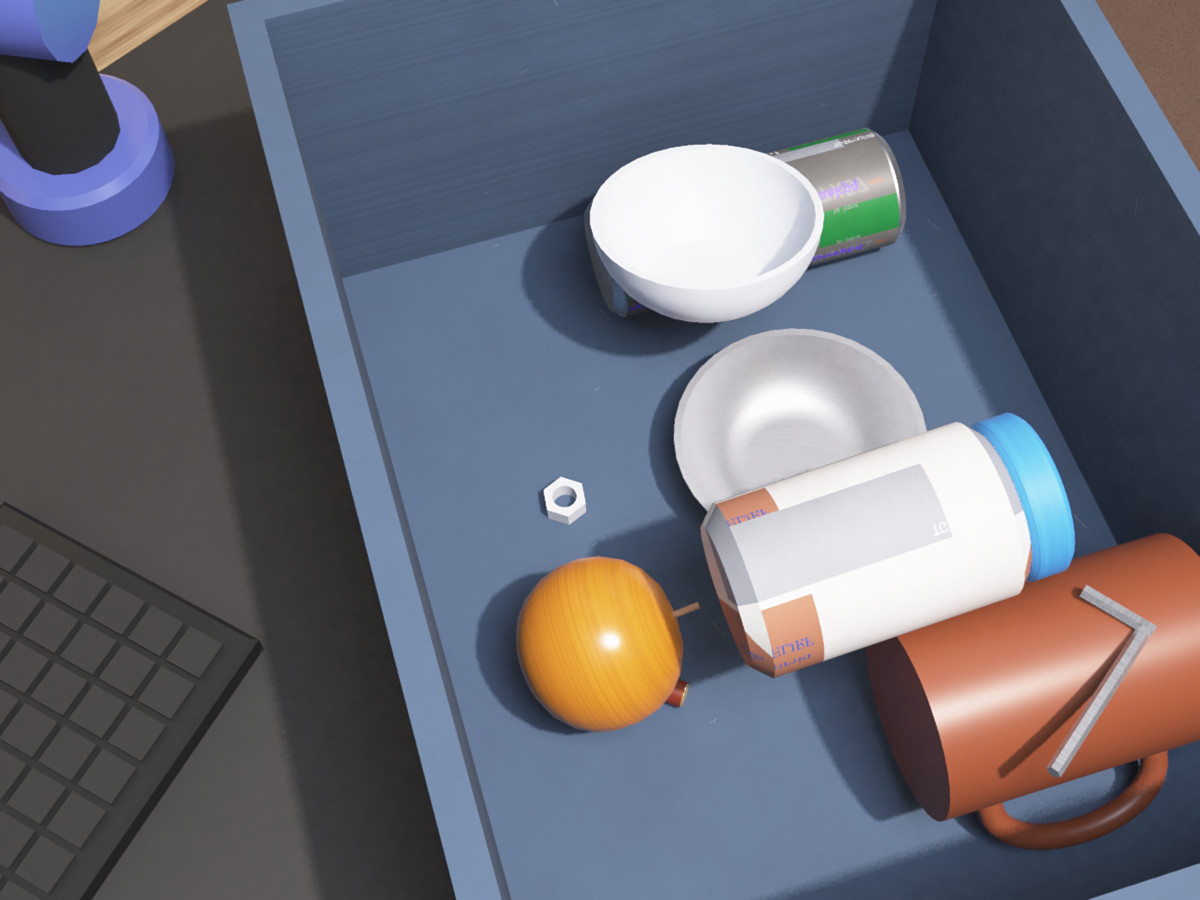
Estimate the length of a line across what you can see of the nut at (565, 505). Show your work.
Real size ≈ 2.1 cm
Edge pixels: (561, 477), (569, 524)
Size in the image = √((569 - 561)² + (524 - 477)²) = 48 px
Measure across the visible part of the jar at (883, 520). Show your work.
Real size ≈ 6.1 cm
Edge pixels: (861, 453), (919, 628)
Size in the image = √((919 - 861)² + (628 - 453)²) = 184 px
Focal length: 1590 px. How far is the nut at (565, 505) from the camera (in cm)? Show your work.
Distance from the camera = focal length · real size / size in the image = 1590 · 2.1 / 48 = 69.6 cm
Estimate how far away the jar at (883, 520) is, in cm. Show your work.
Distance from the camera = focal length · real size / size in the image = 1590 · 6.1 / 184 = 52.7 cm
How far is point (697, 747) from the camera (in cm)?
62.0
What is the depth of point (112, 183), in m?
0.718
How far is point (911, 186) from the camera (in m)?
0.744
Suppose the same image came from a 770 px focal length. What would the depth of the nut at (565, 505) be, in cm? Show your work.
Distance from the camera = focal length · real size / size in the image = 770 · 2.1 / 48 = 33.7 cm
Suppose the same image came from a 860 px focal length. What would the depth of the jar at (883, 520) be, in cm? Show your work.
Distance from the camera = focal length · real size / size in the image = 860 · 6.1 / 184 = 28.5 cm
